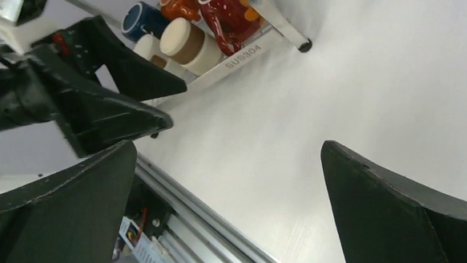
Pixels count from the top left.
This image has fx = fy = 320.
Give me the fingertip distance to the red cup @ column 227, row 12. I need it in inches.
14.0 inches

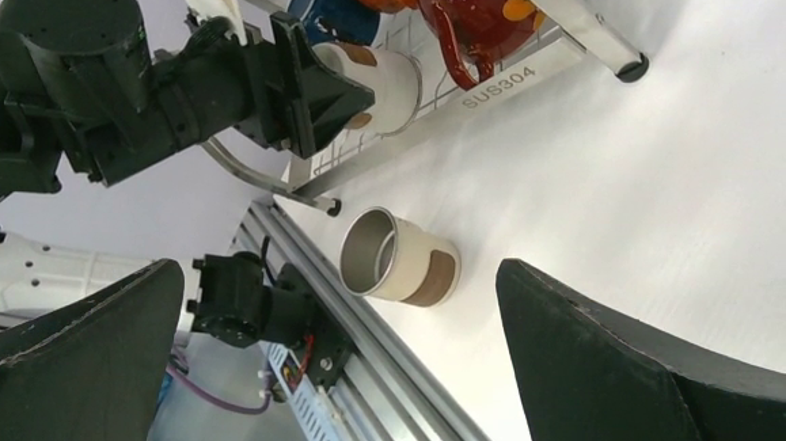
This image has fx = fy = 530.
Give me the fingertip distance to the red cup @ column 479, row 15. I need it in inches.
12.5 inches

